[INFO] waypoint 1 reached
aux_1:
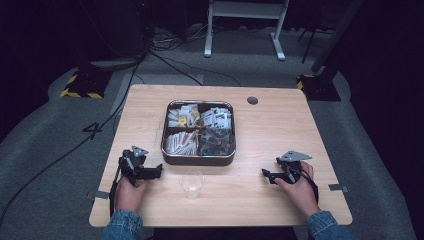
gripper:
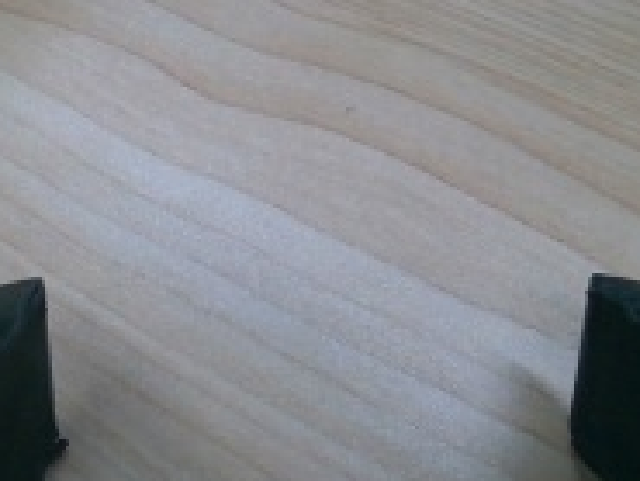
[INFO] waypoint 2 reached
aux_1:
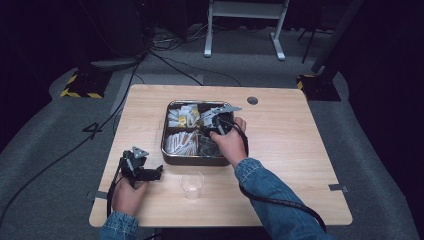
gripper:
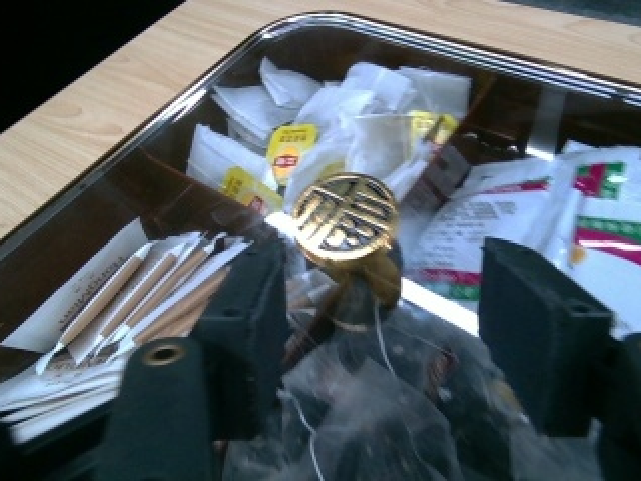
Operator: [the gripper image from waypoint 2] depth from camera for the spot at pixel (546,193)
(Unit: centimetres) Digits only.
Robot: 16
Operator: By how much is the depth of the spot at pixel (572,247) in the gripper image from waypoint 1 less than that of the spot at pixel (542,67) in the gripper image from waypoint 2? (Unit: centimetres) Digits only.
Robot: 6
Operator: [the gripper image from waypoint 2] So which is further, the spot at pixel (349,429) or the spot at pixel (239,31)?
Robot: spot at pixel (239,31)
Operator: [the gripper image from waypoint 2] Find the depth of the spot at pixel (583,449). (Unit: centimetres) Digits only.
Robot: 11
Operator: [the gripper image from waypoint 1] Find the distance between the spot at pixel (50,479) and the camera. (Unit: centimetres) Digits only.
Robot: 10
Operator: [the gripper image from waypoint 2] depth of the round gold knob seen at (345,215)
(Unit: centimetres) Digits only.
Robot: 13
